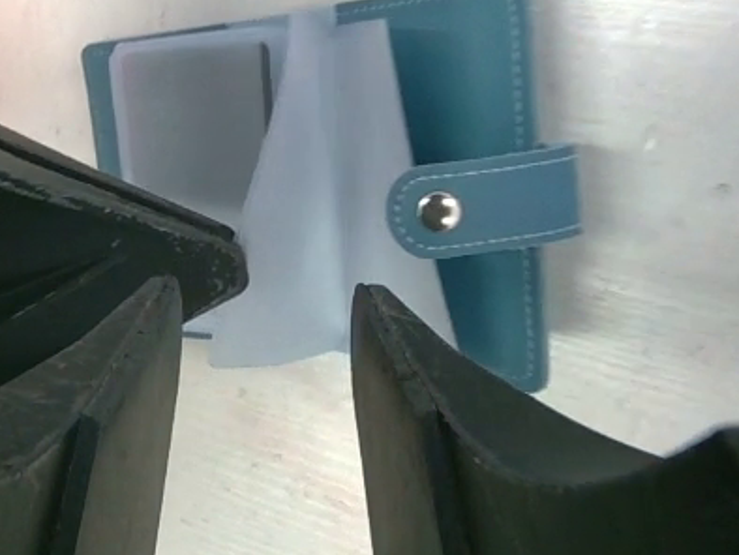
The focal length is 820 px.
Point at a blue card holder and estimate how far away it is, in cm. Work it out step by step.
Position in the image: (486, 175)
Edges: (387, 209), (575, 161)
Span in pixels = sqrt((575 - 387)**2 + (209 - 161)**2) = 194 px
Real span ~ 4.6 cm
Distance = focal length * real span / span in pixels = 820 * 4.6 / 194 = 19.4 cm
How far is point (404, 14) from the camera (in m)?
0.216
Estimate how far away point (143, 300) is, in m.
0.128
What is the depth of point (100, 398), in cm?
8.8
